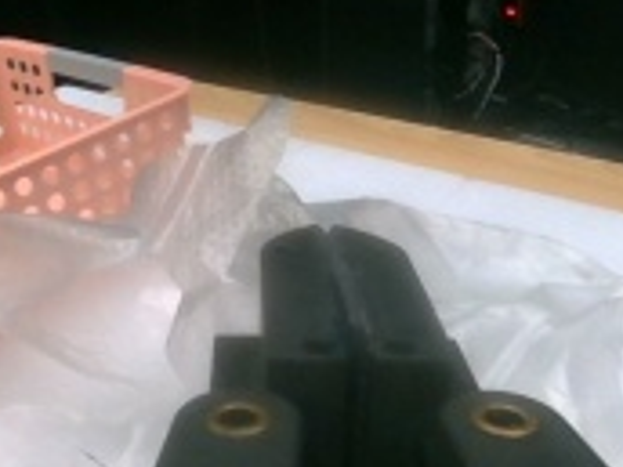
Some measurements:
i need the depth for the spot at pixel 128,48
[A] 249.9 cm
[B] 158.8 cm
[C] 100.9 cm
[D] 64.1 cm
B

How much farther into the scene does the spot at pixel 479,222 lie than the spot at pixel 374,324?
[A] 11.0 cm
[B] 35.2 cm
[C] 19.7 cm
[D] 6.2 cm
B

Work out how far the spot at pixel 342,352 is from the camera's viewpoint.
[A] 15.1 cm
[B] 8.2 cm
B

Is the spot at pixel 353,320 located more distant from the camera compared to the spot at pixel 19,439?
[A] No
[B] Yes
A

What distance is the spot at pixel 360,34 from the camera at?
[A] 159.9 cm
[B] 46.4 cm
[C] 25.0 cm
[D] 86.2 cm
A

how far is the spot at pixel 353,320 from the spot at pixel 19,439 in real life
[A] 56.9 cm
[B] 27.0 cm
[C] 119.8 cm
B

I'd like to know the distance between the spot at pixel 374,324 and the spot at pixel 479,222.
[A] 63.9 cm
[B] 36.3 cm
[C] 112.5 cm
B

